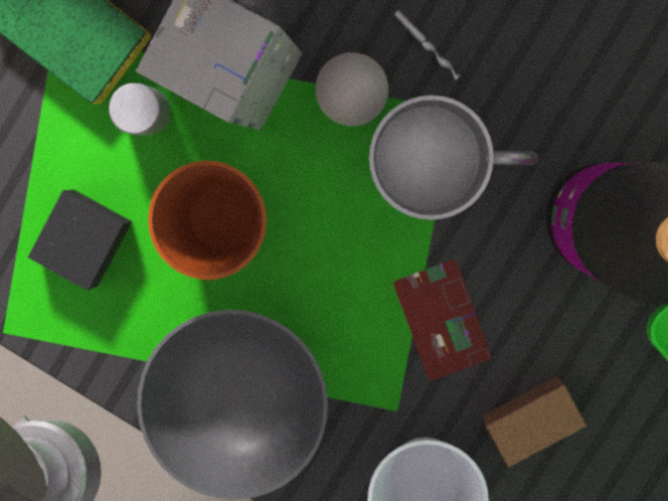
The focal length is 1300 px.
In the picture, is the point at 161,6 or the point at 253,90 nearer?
the point at 253,90

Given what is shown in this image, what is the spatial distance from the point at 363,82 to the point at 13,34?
280 mm

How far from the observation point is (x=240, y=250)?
3.362ft

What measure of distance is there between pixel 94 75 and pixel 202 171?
123 millimetres

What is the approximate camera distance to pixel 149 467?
201.6cm

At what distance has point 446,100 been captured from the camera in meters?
0.930

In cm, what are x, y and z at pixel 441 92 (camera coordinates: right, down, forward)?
(8.6, -12.6, 103.9)

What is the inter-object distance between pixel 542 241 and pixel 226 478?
1.032 feet

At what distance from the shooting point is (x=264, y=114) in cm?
101.7

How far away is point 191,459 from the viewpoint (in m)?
1.035

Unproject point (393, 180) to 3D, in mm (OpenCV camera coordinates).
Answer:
(47, -56, 1041)

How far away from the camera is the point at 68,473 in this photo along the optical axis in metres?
0.870

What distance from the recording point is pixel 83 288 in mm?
1063

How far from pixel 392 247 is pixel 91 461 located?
30.4 cm

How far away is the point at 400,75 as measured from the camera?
104.0 cm

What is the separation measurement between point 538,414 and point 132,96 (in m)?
0.397

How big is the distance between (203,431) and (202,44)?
1.162 ft

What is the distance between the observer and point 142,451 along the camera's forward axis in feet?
6.610

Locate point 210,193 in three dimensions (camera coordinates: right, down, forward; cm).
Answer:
(-10.0, -4.6, 104.9)
